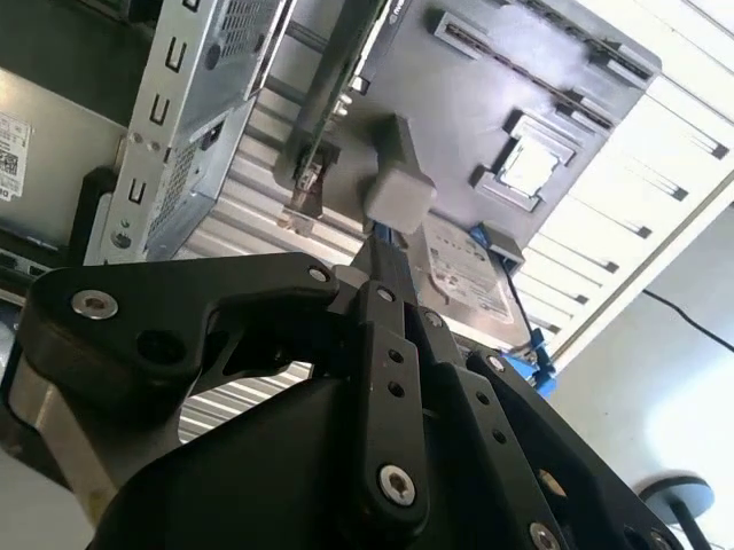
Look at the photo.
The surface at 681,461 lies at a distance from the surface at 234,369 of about 221.7 cm.
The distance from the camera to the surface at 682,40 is 31.0 cm.
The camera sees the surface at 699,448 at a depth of 173.1 cm.
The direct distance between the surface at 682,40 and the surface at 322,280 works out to 34.4 cm.
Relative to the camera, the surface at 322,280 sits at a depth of 11.2 cm.
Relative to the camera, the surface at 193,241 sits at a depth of 39.4 cm.
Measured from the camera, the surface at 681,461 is 176.7 cm away.
